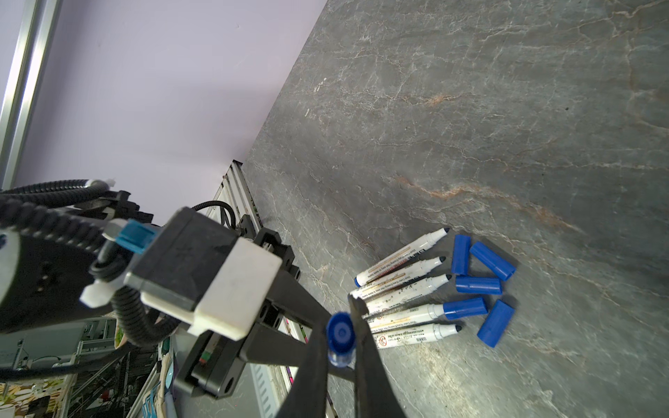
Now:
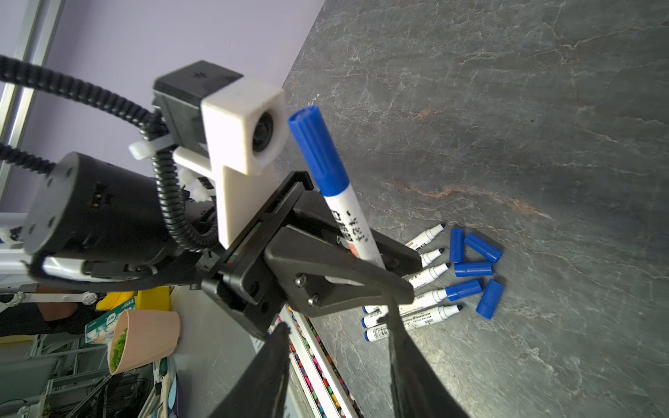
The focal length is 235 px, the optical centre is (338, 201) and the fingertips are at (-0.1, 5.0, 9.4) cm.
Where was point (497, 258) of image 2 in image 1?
[508, 275]
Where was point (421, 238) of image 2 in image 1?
[420, 242]
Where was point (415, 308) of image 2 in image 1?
[407, 322]
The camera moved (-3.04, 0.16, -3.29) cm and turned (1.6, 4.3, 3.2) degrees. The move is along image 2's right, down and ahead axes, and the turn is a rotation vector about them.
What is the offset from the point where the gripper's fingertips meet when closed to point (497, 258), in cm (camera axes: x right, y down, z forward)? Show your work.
Same point in image 1: (508, 275)
Lens distortion: small
Corrected for the turn = (508, 275) rotated by (-1.6, -4.3, -3.2) degrees = (488, 270)
Parallax in y = 270 - 258 = 12 px
Pixels from centre = 270 - 201 = 69 px
Depth = (focal length * move down - pixels from centre * move ahead) / parallax = (235 * 0.16 - 69 * (-3.29)) / 12 = (37.6 - (-227.01)) / 12 = 264.61 / 12 = 22.1 cm
Right of the camera ≈ 15.0 cm
Down from the camera ≈ 5.1 cm
From the fingertips = (right, down, depth) - fingertips = (15.0, 5.1, 22.1) - (-0.1, 5.0, 9.4) = (15.1, 0.1, 12.7) cm
If I closed now, would that point be between the fingertips? no
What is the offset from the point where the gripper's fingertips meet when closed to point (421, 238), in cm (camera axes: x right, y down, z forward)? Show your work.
Same point in image 1: (420, 242)
Lens distortion: small
Corrected for the turn = (420, 242) rotated by (-1.6, -4.3, -3.2) degrees = (403, 244)
Parallax in x = 403 - 421 = -18 px
Pixels from centre = 403 - 338 = 65 px
Depth = (focal length * move right - pixels from centre * move ahead) / parallax = (235 * (-3.04) - 65 * (-3.29)) / (-18) = (-714.4 - (-213.85)) / (-18) = -500.55 / (-18) = 27.8 cm
Right of the camera ≈ 9.7 cm
Down from the camera ≈ 4.1 cm
From the fingertips = (right, down, depth) - fingertips = (9.7, 4.1, 27.8) - (-0.1, 5.0, 9.4) = (9.8, -0.9, 18.4) cm
If I closed now, would that point be between the fingertips? no
